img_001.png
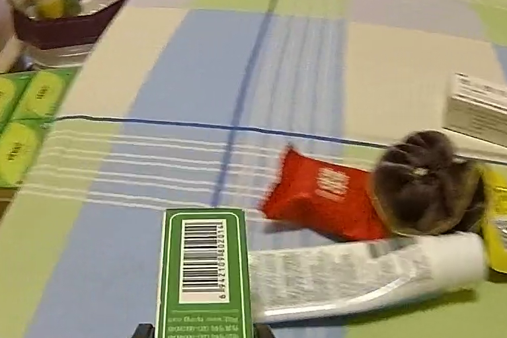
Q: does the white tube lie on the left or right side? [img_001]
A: right
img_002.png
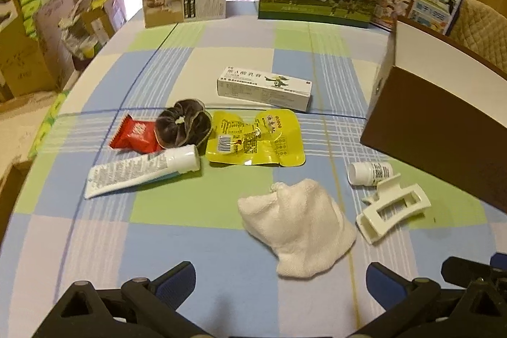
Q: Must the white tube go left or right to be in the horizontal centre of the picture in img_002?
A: right
